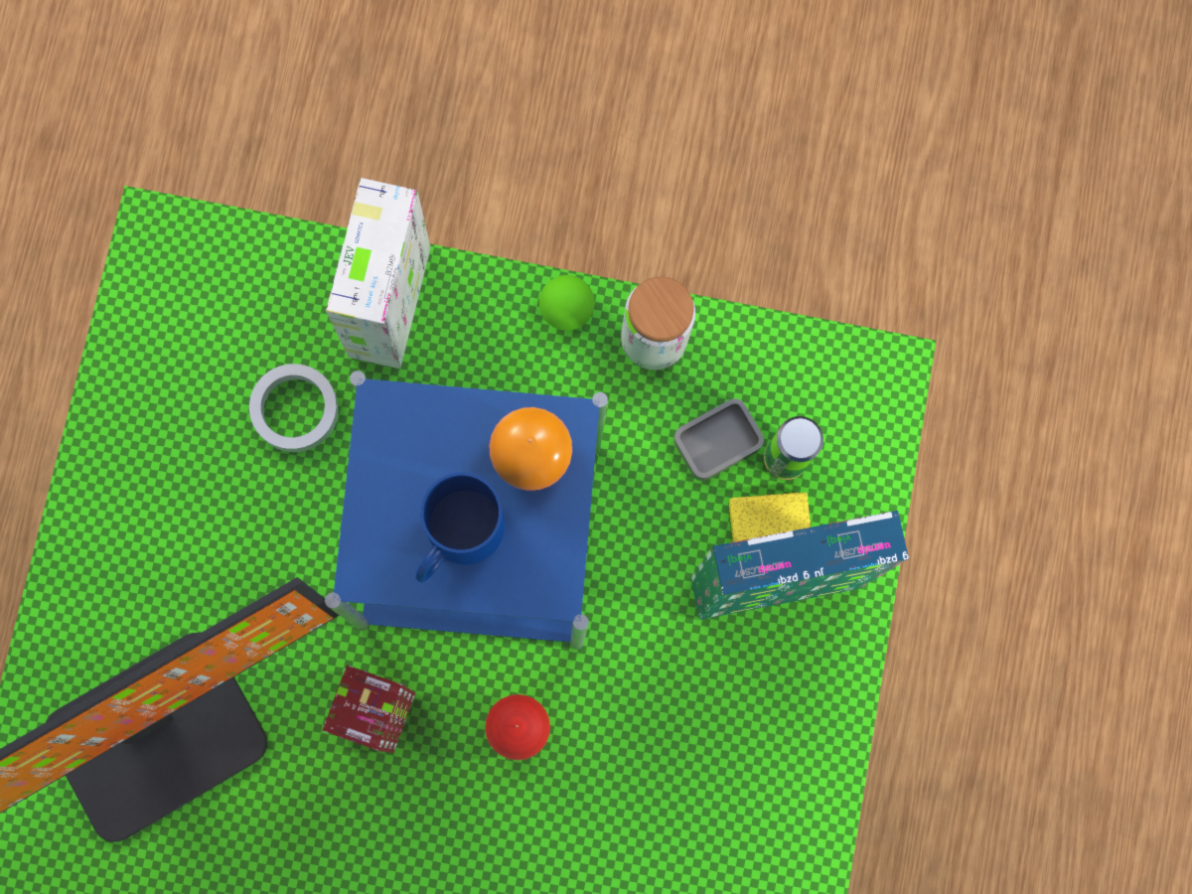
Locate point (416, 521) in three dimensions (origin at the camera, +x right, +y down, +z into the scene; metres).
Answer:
(-0.184, 0.077, 1.851)

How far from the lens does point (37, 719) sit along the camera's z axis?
6.868 feet

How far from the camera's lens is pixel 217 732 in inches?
82.12

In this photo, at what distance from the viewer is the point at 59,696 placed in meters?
2.099

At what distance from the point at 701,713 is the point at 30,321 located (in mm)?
1428

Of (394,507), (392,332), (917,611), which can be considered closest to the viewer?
(394,507)

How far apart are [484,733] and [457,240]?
1111 millimetres

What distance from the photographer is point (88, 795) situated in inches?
81.48

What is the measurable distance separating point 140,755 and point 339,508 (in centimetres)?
36.4

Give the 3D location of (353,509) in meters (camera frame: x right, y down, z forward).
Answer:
(-0.249, 0.064, 1.852)

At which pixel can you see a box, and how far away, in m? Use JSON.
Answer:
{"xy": [379, 273], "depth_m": 1.970}

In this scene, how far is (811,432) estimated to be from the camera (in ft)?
6.692

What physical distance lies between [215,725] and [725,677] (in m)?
0.596

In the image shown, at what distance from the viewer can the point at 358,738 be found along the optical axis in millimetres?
1910

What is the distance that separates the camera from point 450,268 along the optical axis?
2.202 meters

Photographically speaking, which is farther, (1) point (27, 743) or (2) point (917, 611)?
(2) point (917, 611)

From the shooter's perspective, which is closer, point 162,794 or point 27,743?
point 27,743

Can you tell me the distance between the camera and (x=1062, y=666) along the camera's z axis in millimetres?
2878
